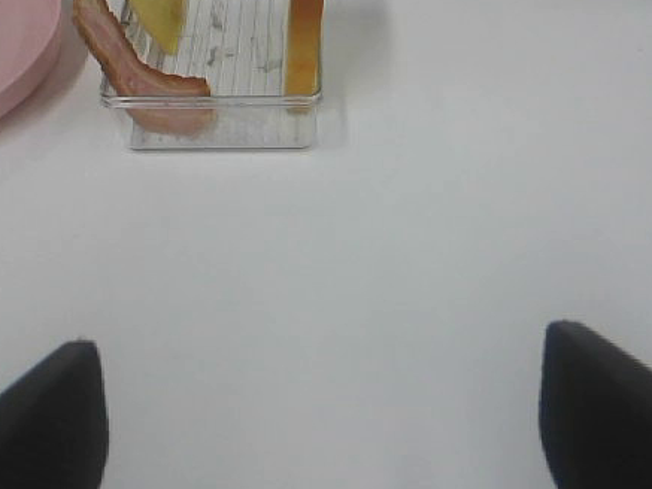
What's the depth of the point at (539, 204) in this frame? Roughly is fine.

44 centimetres

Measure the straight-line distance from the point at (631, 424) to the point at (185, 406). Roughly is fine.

30 centimetres

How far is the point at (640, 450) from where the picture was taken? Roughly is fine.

9 centimetres

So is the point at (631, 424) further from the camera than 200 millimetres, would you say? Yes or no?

No

